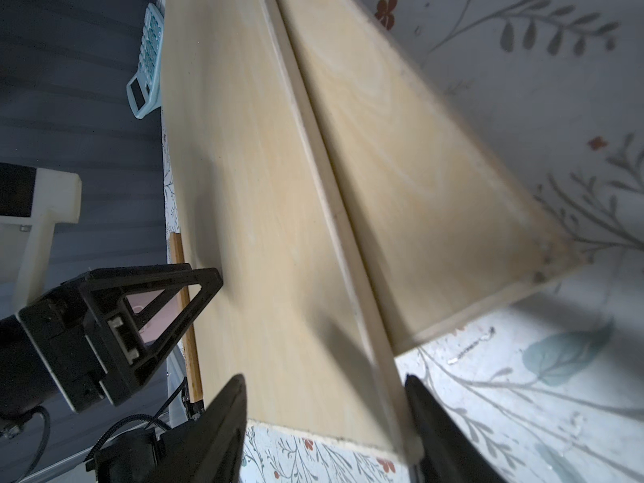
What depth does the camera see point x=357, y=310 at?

Point x=357, y=310 sits about 84mm away.

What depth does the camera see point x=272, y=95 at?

Point x=272, y=95 sits about 119mm away.

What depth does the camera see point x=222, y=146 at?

Point x=222, y=146 sits about 186mm away.

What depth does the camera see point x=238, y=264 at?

Point x=238, y=264 sits about 173mm away.

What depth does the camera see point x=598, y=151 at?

Point x=598, y=151 sits about 84mm away.

